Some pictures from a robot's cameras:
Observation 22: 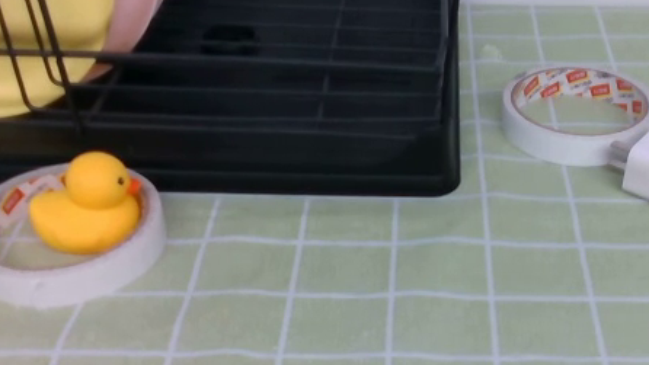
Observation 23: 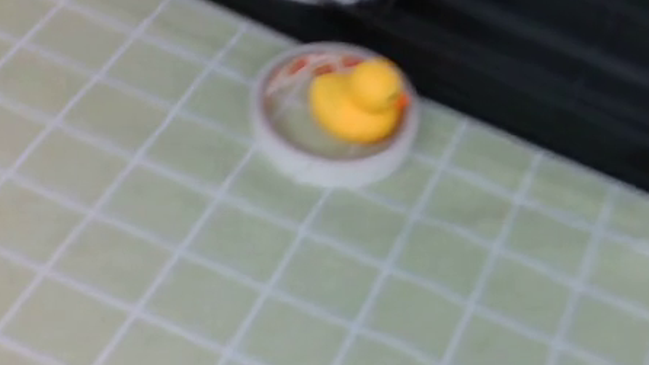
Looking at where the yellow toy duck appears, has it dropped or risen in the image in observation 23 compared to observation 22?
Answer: Risen.
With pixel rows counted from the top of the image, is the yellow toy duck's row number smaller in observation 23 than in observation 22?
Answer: Yes.
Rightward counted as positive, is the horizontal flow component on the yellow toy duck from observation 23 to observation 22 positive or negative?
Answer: Negative.
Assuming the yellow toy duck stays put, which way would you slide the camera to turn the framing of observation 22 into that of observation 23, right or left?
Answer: Left.
